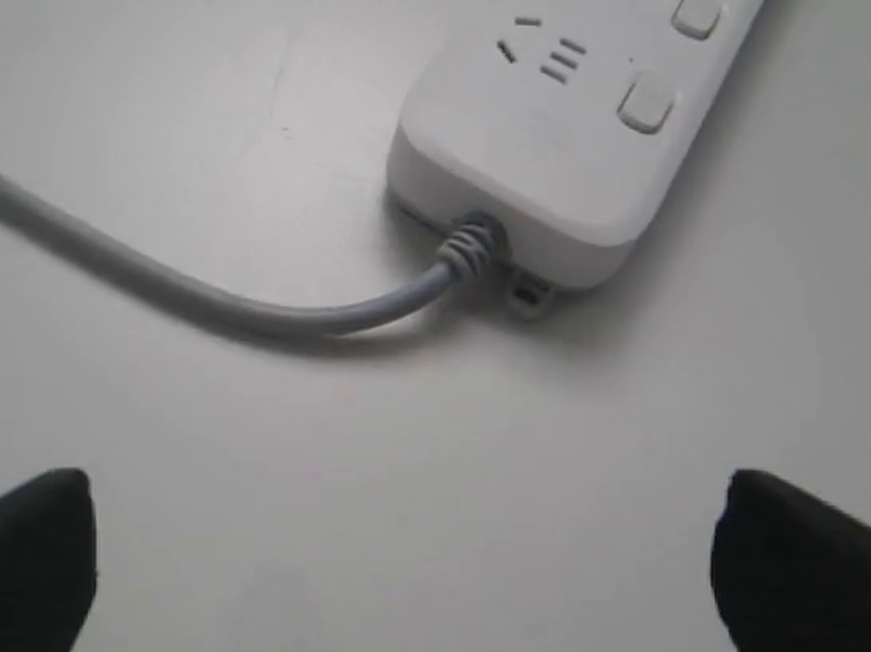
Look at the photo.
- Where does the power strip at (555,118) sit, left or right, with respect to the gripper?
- right
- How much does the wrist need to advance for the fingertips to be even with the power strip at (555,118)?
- 102 millimeters
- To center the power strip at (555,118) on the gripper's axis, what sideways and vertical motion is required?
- right: 36 millimeters, up: 56 millimeters
